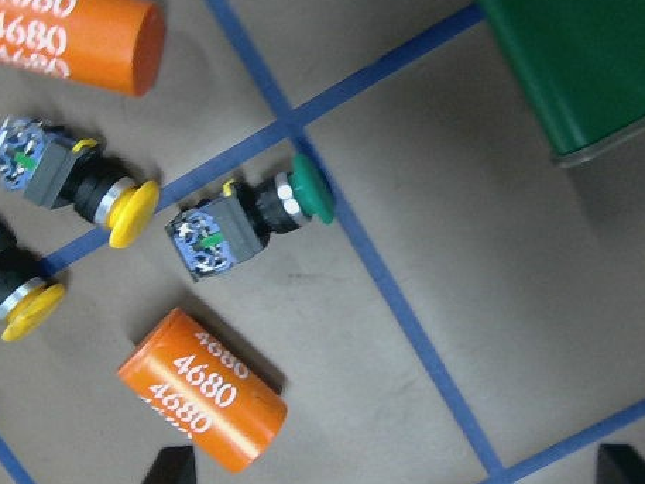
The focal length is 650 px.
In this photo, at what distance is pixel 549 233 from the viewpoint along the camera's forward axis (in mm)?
347

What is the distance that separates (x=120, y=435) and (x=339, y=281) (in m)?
0.154

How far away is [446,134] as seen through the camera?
1.104 feet

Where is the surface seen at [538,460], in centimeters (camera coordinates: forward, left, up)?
(37.9, -12.5, -12.7)

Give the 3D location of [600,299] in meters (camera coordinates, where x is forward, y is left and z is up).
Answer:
(0.355, -0.153, -0.032)

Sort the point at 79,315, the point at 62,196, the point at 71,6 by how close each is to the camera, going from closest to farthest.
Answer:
the point at 71,6, the point at 62,196, the point at 79,315

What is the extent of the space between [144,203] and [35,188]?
0.052 meters

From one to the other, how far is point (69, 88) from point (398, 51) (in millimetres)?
169

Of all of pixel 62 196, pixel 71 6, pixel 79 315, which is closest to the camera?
pixel 71 6

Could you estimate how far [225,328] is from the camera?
0.365 meters

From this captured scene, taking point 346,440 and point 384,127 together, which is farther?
point 346,440

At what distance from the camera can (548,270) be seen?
0.352m

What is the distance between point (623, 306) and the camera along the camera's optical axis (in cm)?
35.6

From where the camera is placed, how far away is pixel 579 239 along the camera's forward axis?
0.348 metres

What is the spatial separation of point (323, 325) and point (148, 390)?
0.318ft

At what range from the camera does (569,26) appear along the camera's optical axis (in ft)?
0.840

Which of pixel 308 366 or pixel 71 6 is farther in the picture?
pixel 308 366

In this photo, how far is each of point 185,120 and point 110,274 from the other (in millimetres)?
94

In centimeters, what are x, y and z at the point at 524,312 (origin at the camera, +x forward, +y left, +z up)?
(35.8, -11.2, -3.9)

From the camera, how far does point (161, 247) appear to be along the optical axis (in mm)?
355

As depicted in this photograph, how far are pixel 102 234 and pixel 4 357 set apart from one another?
92mm

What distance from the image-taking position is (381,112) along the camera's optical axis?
0.335 m
